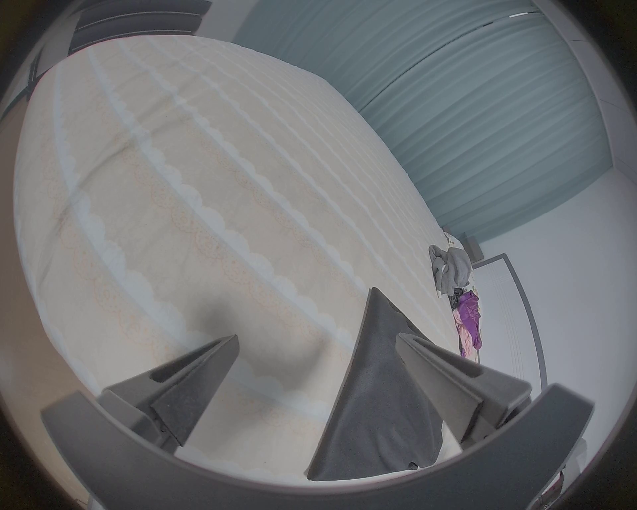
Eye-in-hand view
Depth to the spot at pixel (363, 239), please. Reply in plain English. Answer: Around 26.9 centimeters.
If you measured from the camera, would the spot at pixel (400, 230) or the spot at pixel (299, 306) be closer? Reply in plain English. Answer: The spot at pixel (299, 306).
Under 39 centimeters from the camera, the spot at pixel (303, 297)? Write 1 for yes and 0 for no. Answer: 1
Which is closer to the camera if you compare the spot at pixel (339, 368) and the spot at pixel (237, 381)? Reply in plain English. Answer: Closer: the spot at pixel (237, 381)
